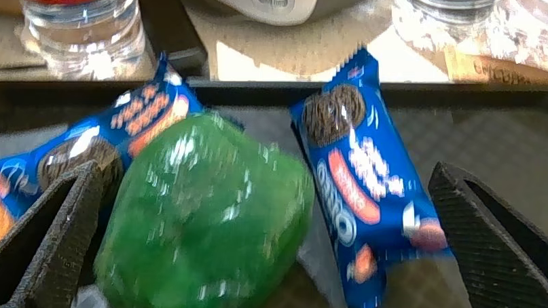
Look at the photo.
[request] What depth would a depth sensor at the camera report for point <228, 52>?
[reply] 0.309 m
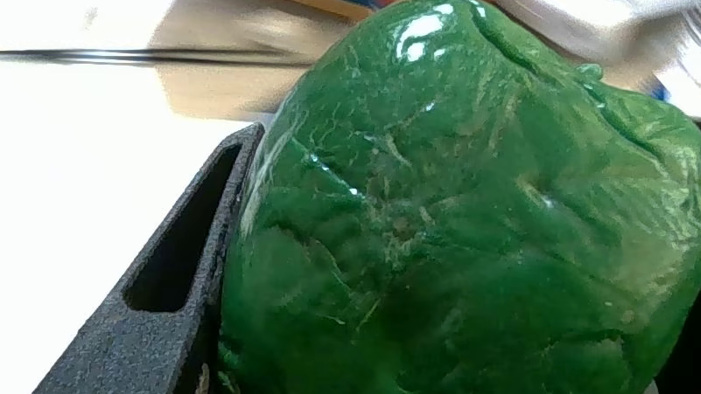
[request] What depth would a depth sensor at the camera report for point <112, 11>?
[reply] 0.519 m
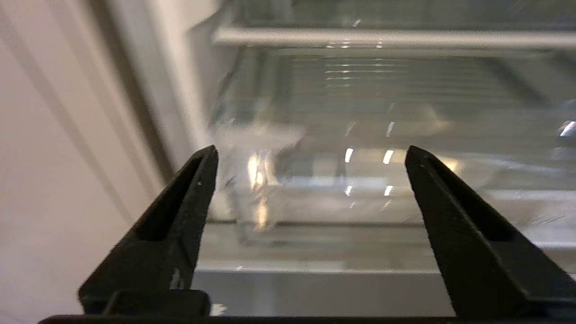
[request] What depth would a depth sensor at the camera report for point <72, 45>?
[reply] 0.250 m
